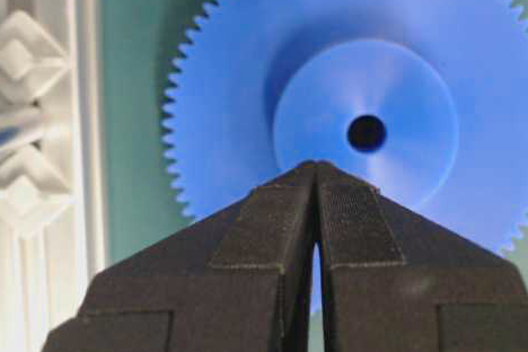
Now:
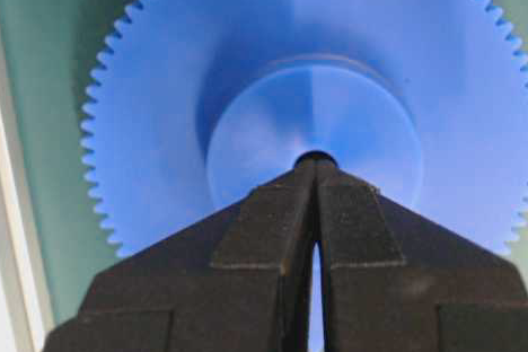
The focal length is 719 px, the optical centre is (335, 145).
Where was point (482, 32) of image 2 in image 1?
[505, 26]
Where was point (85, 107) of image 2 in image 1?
[170, 76]
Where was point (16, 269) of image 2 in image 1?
[95, 221]
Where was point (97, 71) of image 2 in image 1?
[185, 47]
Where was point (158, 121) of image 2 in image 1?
[232, 92]
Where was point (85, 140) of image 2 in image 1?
[167, 105]
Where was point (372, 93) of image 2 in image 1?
[417, 68]
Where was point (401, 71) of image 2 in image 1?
[438, 57]
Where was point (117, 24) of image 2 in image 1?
[205, 8]
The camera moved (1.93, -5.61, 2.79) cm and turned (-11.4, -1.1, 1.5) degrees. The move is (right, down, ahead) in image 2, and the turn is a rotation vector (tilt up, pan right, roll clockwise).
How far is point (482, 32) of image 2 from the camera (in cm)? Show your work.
Match in image 1: (505, 26)
Lens distortion: small
Without the rotation = (505, 26) rotated by (11.4, 1.1, -1.5) degrees = (524, -134)
Disparity in y = -134 − 32 = -166 px
Pixels from centre = -134 − 145 = -279 px
Depth = (focal length × move down − pixels from centre × move ahead) / disparity = (719 × (-5.61) − (-279) × 2.79) / (-166) = (-4033.59 − (-778.41)) / (-166) = -3255.18 / (-166) = 19.6 cm
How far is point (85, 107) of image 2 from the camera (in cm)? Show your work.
Match in image 1: (170, 76)
Lens distortion: small
Without the rotation = (170, 76) rotated by (11.4, 1.1, -1.5) degrees = (175, -68)
Disparity in y = -68 − 107 = -175 px
Pixels from centre = -68 − 145 = -213 px
Depth = (focal length × move down − pixels from centre × move ahead) / disparity = (719 × (-5.61) − (-213) × 2.79) / (-175) = (-4033.59 − (-594.27)) / (-175) = -3439.32 / (-175) = 19.7 cm
